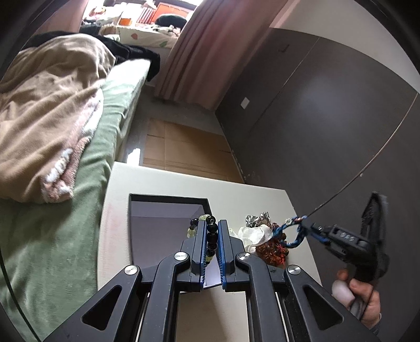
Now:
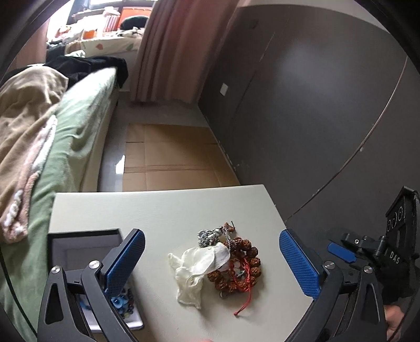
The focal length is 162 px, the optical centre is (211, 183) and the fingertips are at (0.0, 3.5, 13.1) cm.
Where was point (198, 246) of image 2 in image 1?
[246, 227]
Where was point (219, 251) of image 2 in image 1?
[266, 229]
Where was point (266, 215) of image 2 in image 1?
[287, 213]
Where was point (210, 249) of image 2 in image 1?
[257, 229]
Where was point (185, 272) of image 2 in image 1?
[247, 241]
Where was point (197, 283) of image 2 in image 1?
[254, 251]
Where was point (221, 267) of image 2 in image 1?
[266, 242]
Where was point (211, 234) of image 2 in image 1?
[256, 218]
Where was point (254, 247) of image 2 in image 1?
[283, 233]
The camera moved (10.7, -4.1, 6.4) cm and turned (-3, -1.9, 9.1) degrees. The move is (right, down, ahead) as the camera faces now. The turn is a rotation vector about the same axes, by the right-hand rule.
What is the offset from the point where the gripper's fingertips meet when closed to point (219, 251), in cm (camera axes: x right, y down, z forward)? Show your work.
In image 1: (266, 229)
Lens distortion: too large to triangulate
Depth ≈ 20.6 cm
Right of the camera ≈ 1.1 cm
Down from the camera ≈ 9.3 cm
From the fingertips = (right, down, depth) - fingertips = (1.1, 9.3, 20.6) - (0.0, 3.5, 13.1) = (1.1, 5.8, 7.5) cm
Between the fingers? no
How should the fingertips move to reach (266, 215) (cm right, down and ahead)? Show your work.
In image 1: (287, 213)
Lens distortion: too large to triangulate
Depth ≈ 31.1 cm
Right of the camera ≈ 11.3 cm
Down from the camera ≈ 6.7 cm
From the fingertips = (right, down, depth) - fingertips = (11.3, 6.7, 31.1) - (0.0, 3.5, 13.1) = (11.3, 3.2, 18.0) cm
Between the fingers? no
